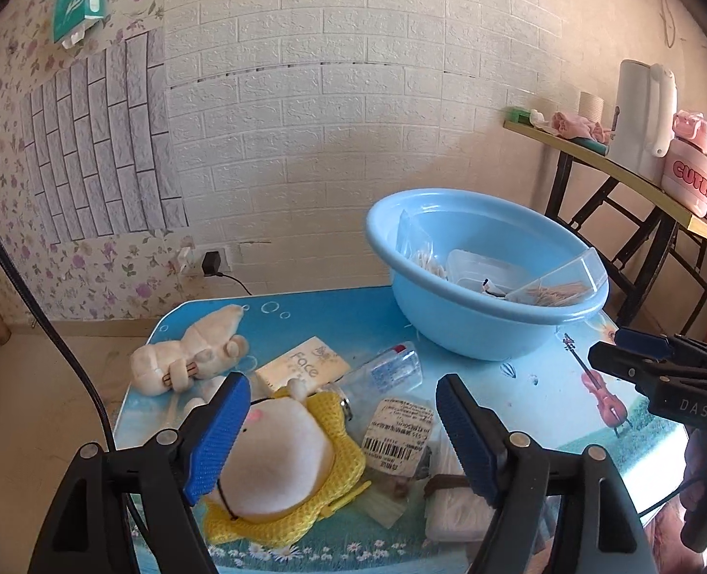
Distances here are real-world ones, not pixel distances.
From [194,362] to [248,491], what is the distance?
0.406 ft

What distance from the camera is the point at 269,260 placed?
2.799 feet

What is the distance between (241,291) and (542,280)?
86.8 centimetres

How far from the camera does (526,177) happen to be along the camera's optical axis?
0.761m

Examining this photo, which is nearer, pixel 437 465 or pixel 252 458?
pixel 252 458

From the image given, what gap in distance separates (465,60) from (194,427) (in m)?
0.847

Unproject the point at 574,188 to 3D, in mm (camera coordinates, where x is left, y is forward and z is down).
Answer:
(-745, 762, -338)

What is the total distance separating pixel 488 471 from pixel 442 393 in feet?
0.147

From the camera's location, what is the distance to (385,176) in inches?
29.13

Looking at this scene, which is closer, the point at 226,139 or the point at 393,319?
the point at 393,319

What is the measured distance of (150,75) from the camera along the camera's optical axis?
0.473m

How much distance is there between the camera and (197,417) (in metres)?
0.077

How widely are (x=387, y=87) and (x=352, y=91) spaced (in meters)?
0.086

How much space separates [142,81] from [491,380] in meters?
0.924

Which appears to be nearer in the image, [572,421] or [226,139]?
[572,421]

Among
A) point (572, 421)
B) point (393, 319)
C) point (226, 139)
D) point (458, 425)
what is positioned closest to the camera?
point (458, 425)

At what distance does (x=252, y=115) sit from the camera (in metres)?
0.601

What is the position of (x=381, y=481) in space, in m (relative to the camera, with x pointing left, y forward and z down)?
(-0.019, 0.160, 0.124)

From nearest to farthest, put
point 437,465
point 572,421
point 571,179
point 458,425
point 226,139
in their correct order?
point 458,425 < point 437,465 < point 572,421 < point 226,139 < point 571,179

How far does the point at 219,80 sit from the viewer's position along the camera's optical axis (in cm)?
53.2

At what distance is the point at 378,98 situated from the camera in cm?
61.5

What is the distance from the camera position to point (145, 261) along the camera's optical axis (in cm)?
79.2

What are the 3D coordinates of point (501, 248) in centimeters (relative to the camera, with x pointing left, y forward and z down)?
(-19.6, 35.9, -5.1)
